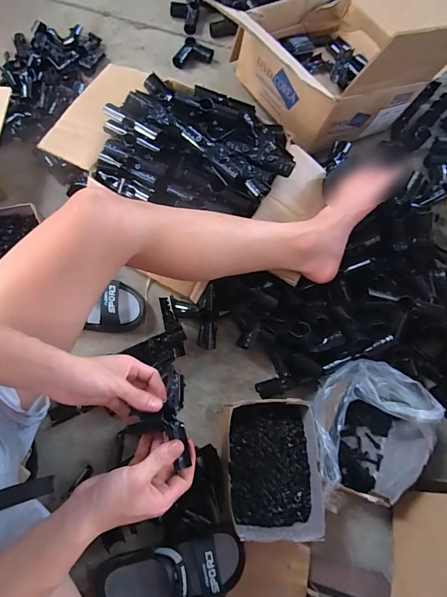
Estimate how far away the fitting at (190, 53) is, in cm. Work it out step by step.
Endpoints: (181, 47), (209, 64)
Physical size ≈ 8.6 cm
Size in pixels = √((209 - 181)² + (64 - 47)²) = 33 px
Focal length ≈ 350 px
Depth = focal length · physical size / size in pixels = 350 · 8.6 / 33 = 91.2 cm
